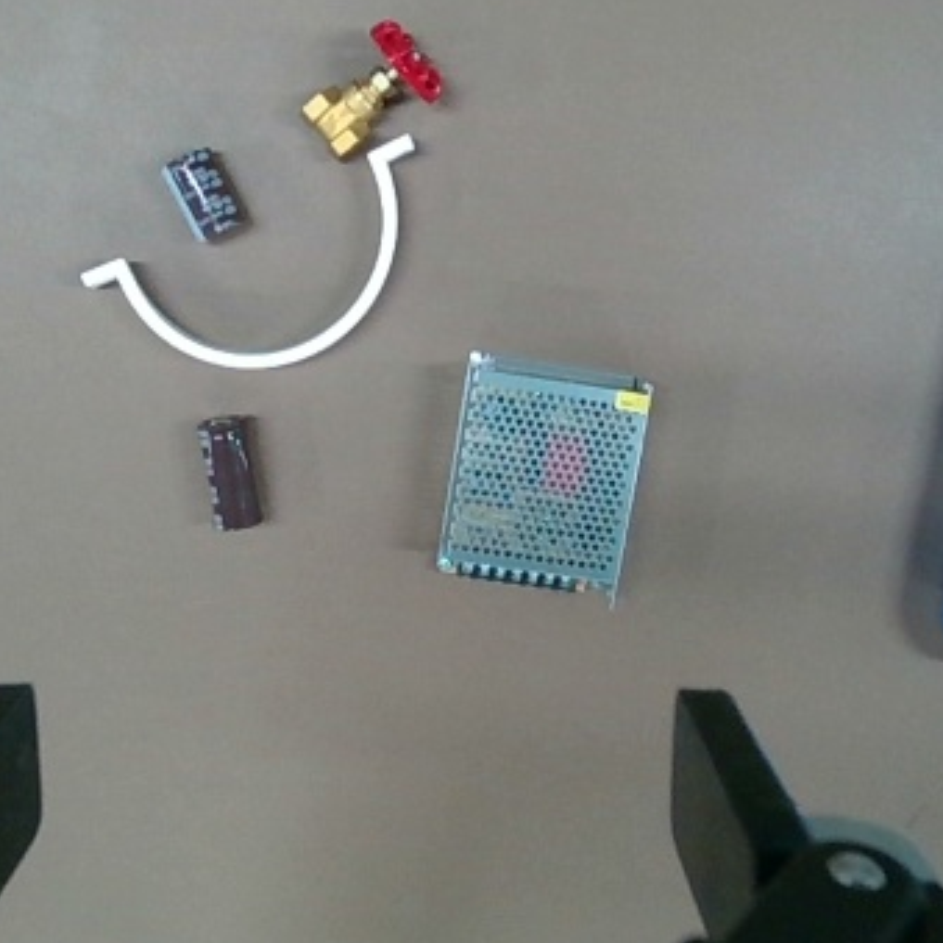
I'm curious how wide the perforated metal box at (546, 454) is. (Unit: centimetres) ~10.0 centimeters
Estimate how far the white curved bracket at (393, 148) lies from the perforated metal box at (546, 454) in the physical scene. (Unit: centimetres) ~18.9 centimeters
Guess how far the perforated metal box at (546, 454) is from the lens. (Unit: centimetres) ~59.9 centimeters
